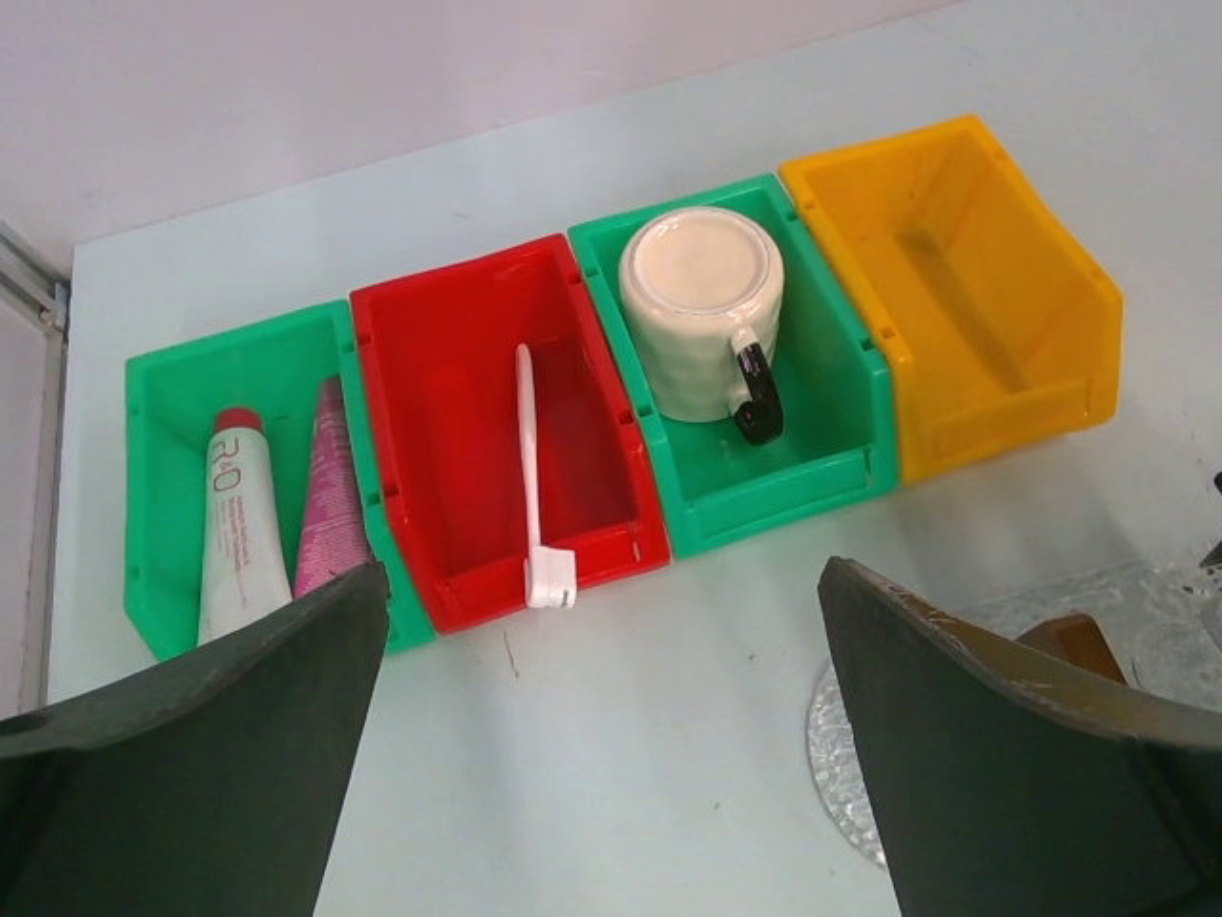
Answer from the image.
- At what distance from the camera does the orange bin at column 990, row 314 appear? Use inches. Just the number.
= 17.5
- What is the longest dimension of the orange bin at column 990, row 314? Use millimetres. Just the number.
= 184
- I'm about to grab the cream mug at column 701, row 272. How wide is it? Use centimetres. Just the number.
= 7.7
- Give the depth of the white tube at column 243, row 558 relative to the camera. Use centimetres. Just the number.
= 37.4
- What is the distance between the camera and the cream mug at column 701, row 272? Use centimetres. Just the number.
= 38.0
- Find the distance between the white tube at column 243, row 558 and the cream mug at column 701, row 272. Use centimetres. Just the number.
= 27.3
